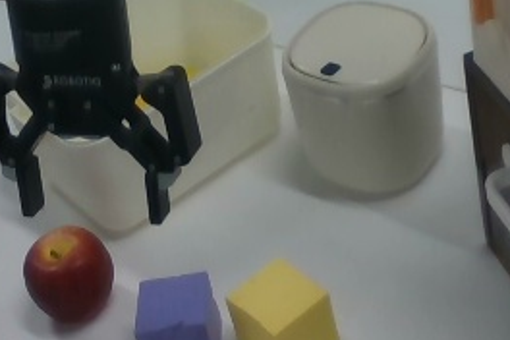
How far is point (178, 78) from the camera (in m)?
0.738
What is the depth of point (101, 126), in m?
0.741
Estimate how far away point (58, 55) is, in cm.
71.0
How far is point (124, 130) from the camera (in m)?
0.738
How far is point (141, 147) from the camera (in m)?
0.743
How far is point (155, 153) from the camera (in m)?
0.745
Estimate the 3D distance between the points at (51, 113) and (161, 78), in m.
0.076
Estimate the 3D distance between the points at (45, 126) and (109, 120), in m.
0.045
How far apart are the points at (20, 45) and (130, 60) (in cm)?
7.0
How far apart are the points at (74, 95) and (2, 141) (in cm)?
7.3
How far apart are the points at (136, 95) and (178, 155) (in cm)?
4.6
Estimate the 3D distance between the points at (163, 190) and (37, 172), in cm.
9.7
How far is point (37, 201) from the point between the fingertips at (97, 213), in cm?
4.4
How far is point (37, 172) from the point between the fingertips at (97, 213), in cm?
5.0
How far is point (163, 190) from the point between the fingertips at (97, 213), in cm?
5.8
